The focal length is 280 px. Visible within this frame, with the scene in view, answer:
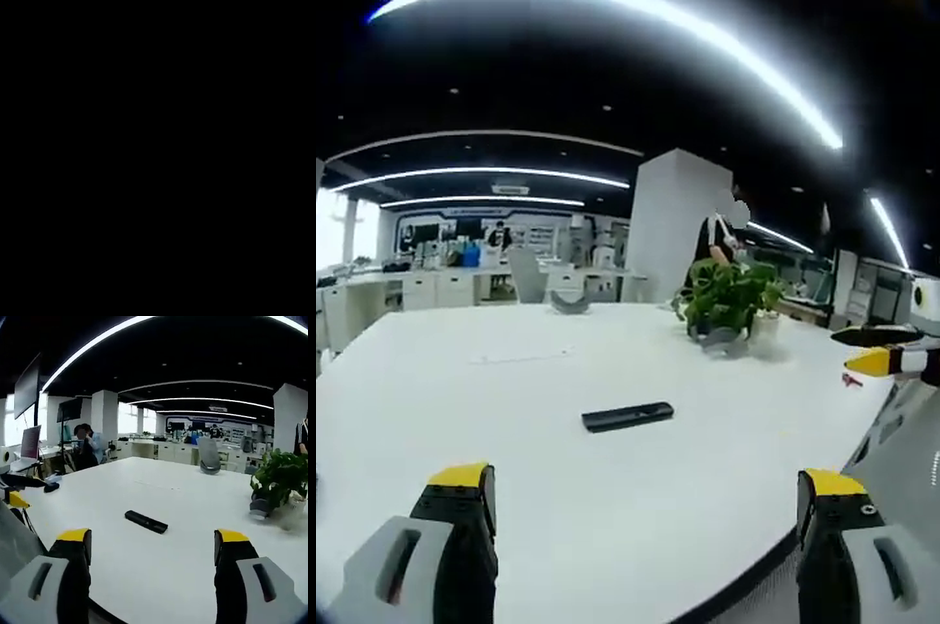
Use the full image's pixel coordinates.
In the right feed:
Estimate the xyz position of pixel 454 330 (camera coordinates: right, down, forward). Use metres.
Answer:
(-0.547, 0.047, 0.738)

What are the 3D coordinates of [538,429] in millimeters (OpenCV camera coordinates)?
(-138, 172, 368)

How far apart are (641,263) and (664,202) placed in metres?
0.850

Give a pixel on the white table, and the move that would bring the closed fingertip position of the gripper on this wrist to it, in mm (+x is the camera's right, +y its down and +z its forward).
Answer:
(479, 377), offset (-313, 66, 372)

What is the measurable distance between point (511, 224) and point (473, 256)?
222.4cm

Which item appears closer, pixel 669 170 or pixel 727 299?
pixel 727 299

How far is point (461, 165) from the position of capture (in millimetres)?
3360

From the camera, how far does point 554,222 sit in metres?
4.953

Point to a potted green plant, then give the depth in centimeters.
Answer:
(726, 299), 81.8 centimeters

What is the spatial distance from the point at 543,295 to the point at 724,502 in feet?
5.626

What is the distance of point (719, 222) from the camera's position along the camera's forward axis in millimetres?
1628

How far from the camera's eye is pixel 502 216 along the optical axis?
15.329 ft

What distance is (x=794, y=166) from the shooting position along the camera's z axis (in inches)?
96.68

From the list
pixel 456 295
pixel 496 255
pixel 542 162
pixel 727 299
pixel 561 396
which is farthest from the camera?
pixel 542 162

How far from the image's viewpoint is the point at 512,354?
0.627 m

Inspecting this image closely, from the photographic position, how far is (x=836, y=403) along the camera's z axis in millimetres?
480

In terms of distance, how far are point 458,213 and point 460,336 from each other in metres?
4.875

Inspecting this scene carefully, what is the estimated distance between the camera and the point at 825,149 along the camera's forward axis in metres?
1.869

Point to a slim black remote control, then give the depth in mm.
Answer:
[626, 416], 411 mm

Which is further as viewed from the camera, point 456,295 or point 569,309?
point 456,295
